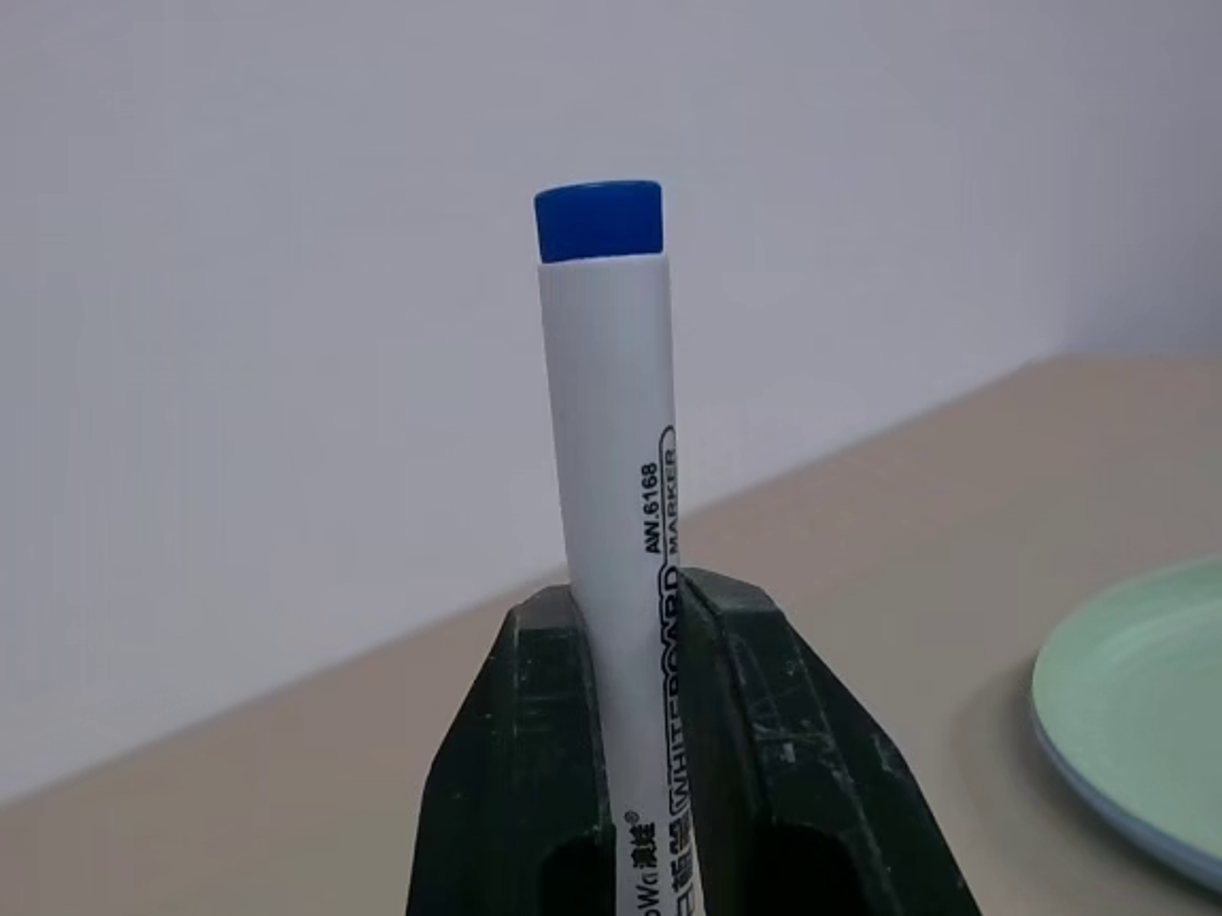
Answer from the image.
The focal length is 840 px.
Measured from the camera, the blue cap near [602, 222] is 3.3 inches away.
